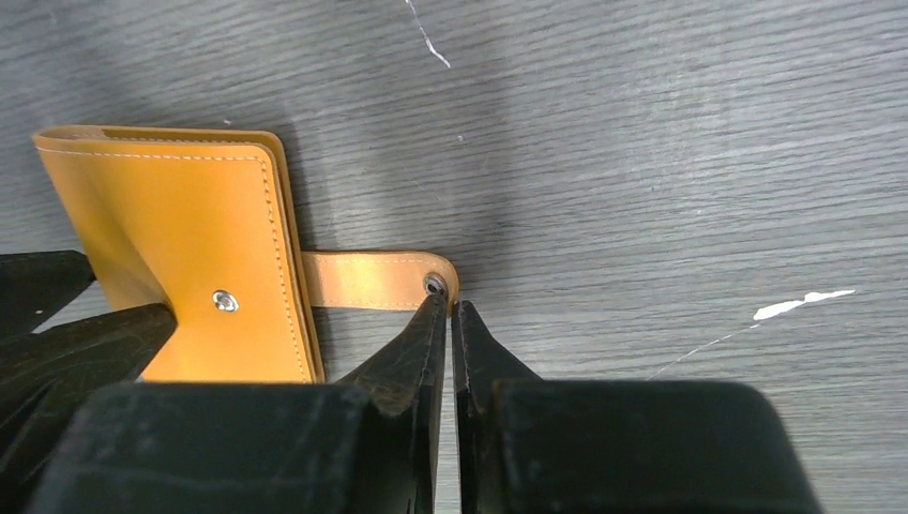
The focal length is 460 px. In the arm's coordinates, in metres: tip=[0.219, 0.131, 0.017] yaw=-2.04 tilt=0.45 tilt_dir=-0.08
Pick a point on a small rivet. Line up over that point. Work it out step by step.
Small rivet: at (225, 302)
Going straight down, the gripper lands at: (452, 297)
Gap right in the image ≈ -0.071 m
Gap up in the image ≈ 0.002 m
Image right, in the arm's axes = (cos(yaw), sin(yaw)) = (cos(-2.04), sin(-2.04)) = (-0.452, -0.892)
Image up, in the arm's axes = (-sin(yaw), cos(yaw)) = (0.892, -0.452)
Move = gap right · image right + gap up · image up = -0.071 · (-0.452, -0.892) + 0.002 · (0.892, -0.452) = (0.034, 0.062) m
Target = tip + move = (0.219, 0.131) + (0.034, 0.062) = (0.253, 0.193) m
Length of the move = √(0.034² + 0.062²) = 0.071 m
Already lined up (within 0.02 m)? 0.071 ≥ 0.02, so no
